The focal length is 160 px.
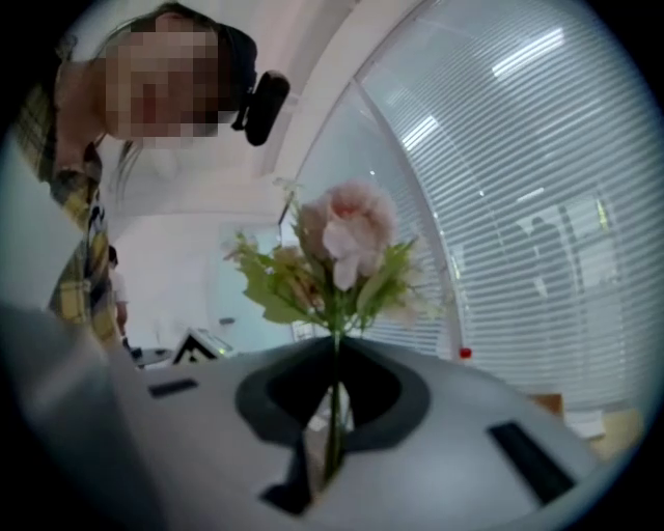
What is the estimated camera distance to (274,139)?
1.962 m

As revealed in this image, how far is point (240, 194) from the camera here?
88.69 inches

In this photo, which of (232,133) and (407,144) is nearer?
(407,144)

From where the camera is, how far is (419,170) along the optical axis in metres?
0.448

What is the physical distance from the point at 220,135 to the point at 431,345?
3.175m

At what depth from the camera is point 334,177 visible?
0.897 m

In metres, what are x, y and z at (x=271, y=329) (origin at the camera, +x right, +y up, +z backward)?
(-0.837, -0.897, -1.925)

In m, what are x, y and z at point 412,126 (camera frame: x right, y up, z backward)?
(0.294, 0.510, -0.432)

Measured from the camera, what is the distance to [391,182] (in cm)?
55.3

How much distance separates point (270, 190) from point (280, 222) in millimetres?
755

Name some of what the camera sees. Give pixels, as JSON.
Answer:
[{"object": "blooms", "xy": [349, 233]}, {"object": "stems", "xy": [334, 415]}]

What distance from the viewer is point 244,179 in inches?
92.74

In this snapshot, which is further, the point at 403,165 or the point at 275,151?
the point at 275,151

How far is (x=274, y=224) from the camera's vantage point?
235.5 centimetres

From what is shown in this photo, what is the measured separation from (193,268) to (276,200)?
1.665 m

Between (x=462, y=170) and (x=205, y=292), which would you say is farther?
(x=205, y=292)

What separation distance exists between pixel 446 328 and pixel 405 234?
0.338 metres

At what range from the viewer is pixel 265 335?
6.128ft
